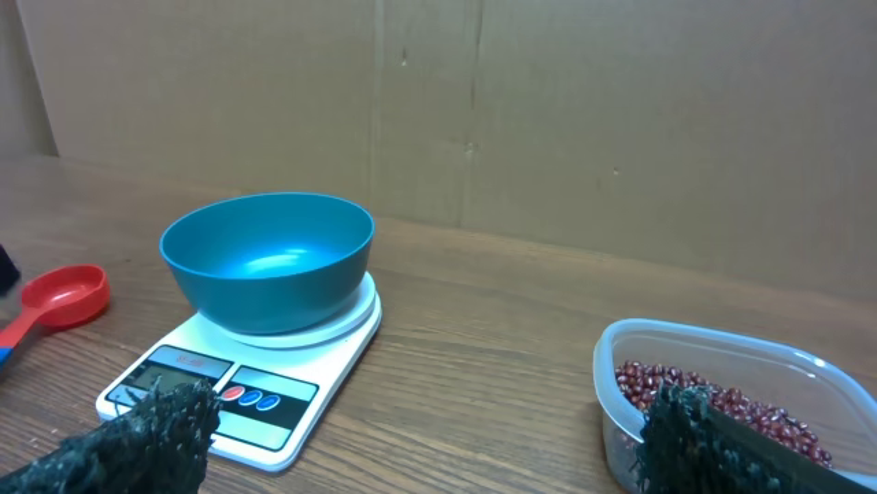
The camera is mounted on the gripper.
<question>If the scale at pixel column 232, row 391 were shoved to the right across the picture, would it head toward the edge or the middle?</question>
<answer>the middle</answer>
<question>Which side should I shove the scale at pixel column 232, row 391 from, right or left, so it slides out of the frame across the closer side edge?</question>
<answer>right</answer>
